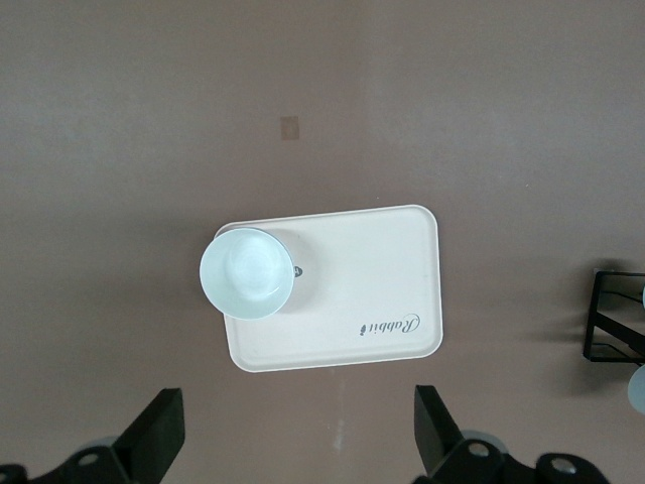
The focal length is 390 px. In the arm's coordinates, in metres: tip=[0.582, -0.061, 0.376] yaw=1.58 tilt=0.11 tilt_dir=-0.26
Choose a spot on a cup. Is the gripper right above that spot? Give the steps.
Cup: pixel (247, 274)
Spot straight below the gripper: (326, 237)
Offset right in the image ≈ -0.107 m
Offset up in the image ≈ -0.046 m
Image right, in the arm's axes = (cos(yaw), sin(yaw)) = (cos(1.58), sin(1.58)) = (-0.009, 1.000)
Image up, in the arm's axes = (-sin(yaw), cos(yaw)) = (-1.000, -0.009)
Move = offset right · image right + offset up · image up = -0.107 · (-0.009, 1.000) + (-0.046) · (-1.000, -0.009) = (0.047, -0.107) m
Goal = tip + move = (0.582, -0.061) + (0.047, -0.107) = (0.629, -0.168) m
Length of the move = √(0.047² + (-0.107)²) = 0.117 m
Lined up (within 0.02 m)? 0.117 ≥ 0.02, so no
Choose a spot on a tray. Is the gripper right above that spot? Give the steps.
Tray: pixel (373, 283)
Spot straight below the gripper: (326, 237)
Offset right in the image ≈ 0.064 m
Offset up in the image ≈ -0.067 m
Image right, in the arm's axes = (cos(yaw), sin(yaw)) = (cos(1.58), sin(1.58)) = (-0.009, 1.000)
Image up, in the arm's axes = (-sin(yaw), cos(yaw)) = (-1.000, -0.009)
Move = offset right · image right + offset up · image up = 0.064 · (-0.009, 1.000) + (-0.067) · (-1.000, -0.009) = (0.066, 0.065) m
Goal = tip + move = (0.582, -0.061) + (0.066, 0.065) = (0.648, 0.004) m
Length of the move = √(0.066² + 0.065²) = 0.093 m
Lined up (within 0.02 m)? 0.093 ≥ 0.02, so no
